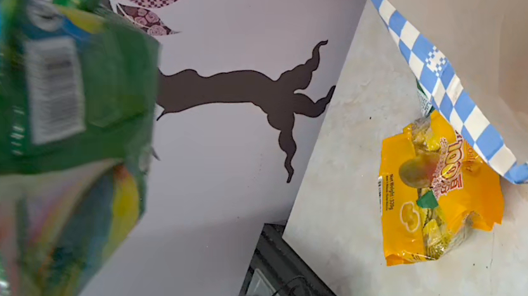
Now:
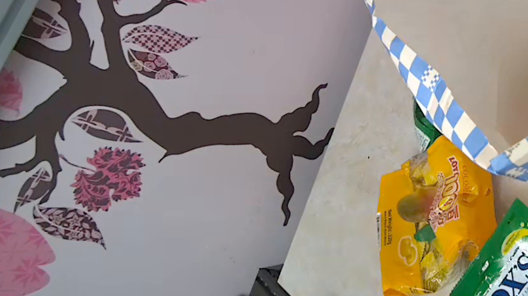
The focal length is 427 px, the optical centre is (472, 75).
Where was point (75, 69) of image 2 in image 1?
hidden
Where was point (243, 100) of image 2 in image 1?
[240, 56]
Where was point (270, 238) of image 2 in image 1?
[274, 195]
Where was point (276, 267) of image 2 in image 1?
[280, 222]
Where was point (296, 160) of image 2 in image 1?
[298, 118]
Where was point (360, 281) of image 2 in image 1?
[363, 242]
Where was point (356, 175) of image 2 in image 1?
[358, 135]
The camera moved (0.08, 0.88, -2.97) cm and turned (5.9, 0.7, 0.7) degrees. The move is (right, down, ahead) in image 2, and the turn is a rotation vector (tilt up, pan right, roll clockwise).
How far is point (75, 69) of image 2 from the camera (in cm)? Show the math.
Same point in image 1: hidden, so can't triangulate
Depth by eye ~ 56.0 cm
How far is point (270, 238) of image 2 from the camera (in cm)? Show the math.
Same point in image 1: (274, 195)
Lens distortion: small, but non-square pixels can throw off triangulation
Depth by eye ~ 76.3 cm
